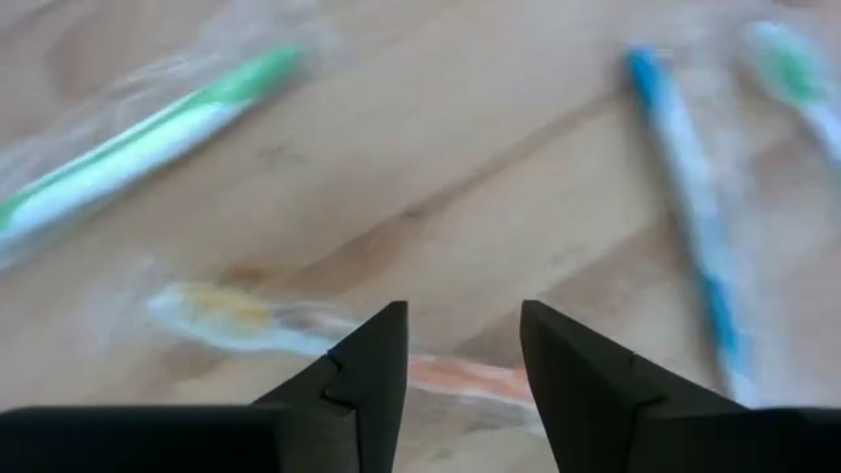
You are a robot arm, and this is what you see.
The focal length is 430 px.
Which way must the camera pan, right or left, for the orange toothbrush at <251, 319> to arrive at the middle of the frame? Left
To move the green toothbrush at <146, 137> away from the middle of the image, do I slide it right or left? Left
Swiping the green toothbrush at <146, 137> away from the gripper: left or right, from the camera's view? Left
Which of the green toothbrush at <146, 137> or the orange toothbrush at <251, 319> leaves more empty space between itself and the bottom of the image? The green toothbrush
